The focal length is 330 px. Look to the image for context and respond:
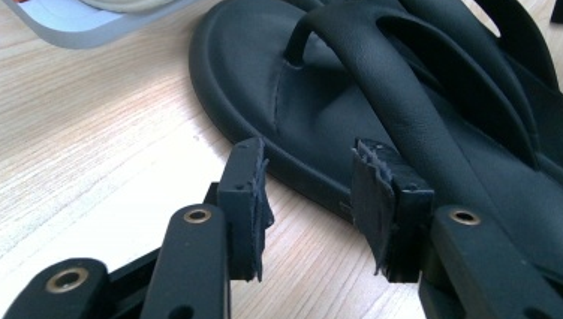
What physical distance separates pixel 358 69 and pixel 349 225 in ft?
0.268

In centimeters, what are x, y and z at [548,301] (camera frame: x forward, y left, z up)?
(5.0, -4.1, -2.2)

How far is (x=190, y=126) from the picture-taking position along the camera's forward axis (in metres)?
0.173

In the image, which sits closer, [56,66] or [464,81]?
[56,66]

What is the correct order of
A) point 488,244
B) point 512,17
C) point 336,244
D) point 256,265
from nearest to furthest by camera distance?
point 488,244 → point 256,265 → point 336,244 → point 512,17

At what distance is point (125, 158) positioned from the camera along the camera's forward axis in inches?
6.11

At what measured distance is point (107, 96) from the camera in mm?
166

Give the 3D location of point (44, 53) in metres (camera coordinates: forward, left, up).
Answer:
(0.166, 0.123, 0.055)

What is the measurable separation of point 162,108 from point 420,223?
0.142 metres

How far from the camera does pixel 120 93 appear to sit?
0.169 metres

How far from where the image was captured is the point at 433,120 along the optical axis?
5.73 inches

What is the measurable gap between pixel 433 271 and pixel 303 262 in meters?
0.093

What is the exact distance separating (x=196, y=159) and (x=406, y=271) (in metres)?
0.116

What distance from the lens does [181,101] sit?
0.178m

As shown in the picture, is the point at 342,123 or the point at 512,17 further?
the point at 512,17

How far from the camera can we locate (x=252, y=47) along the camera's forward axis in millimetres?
188

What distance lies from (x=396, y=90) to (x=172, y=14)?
0.146 meters

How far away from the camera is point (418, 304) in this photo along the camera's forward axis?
0.553 ft

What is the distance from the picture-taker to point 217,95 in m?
0.163

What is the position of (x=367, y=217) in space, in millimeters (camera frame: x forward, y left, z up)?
(95, -25, -17)

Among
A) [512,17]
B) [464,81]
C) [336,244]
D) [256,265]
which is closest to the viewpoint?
[256,265]

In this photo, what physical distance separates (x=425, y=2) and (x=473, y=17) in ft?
0.105

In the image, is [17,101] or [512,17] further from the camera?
[512,17]
